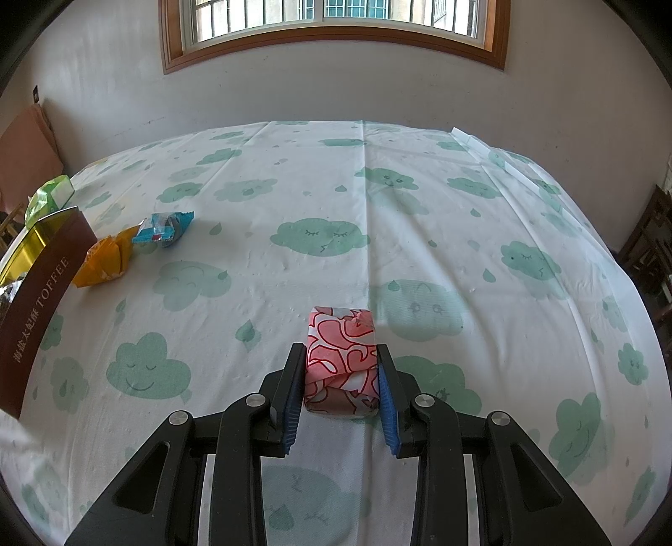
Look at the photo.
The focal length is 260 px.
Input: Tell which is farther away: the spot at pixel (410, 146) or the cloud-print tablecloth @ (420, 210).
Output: The spot at pixel (410, 146)
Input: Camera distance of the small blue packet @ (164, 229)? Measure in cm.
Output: 16.3 centimetres
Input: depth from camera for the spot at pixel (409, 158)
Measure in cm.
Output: 29.6 centimetres
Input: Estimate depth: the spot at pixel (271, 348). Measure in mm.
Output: 131 millimetres
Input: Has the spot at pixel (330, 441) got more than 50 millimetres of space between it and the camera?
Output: Yes
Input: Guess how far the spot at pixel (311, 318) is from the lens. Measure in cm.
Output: 11.6 centimetres
